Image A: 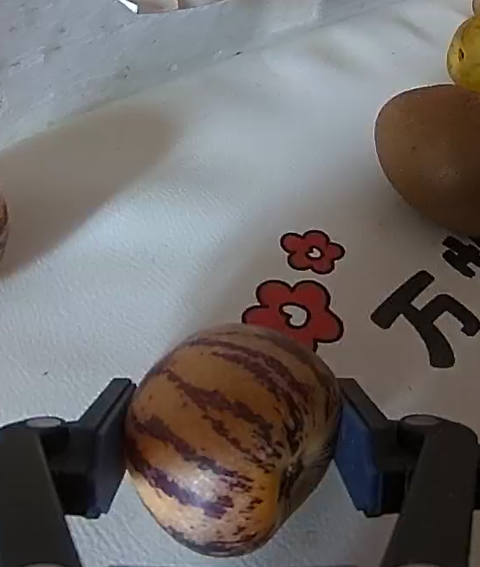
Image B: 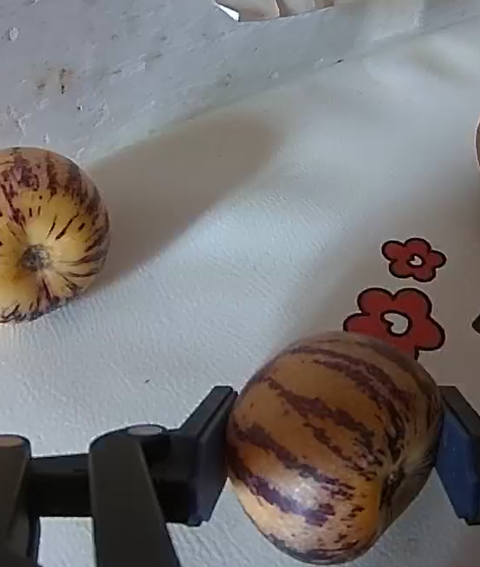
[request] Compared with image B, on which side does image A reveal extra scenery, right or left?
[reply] Right.
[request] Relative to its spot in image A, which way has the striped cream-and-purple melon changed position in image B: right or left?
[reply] Right.
